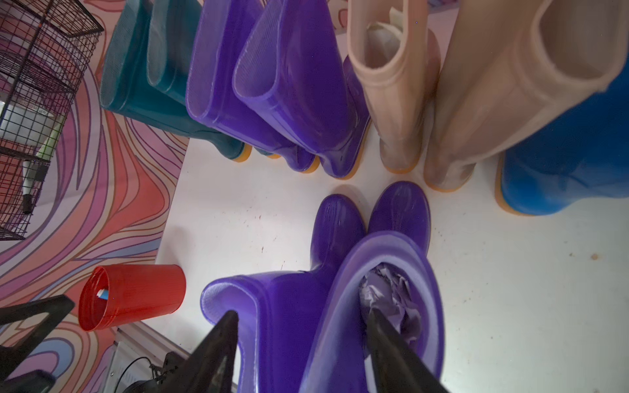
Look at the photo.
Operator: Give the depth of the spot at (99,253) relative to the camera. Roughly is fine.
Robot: 0.54 meters.
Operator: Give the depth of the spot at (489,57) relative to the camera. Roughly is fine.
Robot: 0.14 meters.
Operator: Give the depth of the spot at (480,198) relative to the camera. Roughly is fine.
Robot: 0.32 meters.
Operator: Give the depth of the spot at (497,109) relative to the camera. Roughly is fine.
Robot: 0.14 meters.
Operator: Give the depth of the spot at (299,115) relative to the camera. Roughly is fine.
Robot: 0.20 meters.
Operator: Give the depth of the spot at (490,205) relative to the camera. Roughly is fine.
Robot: 0.31 meters.
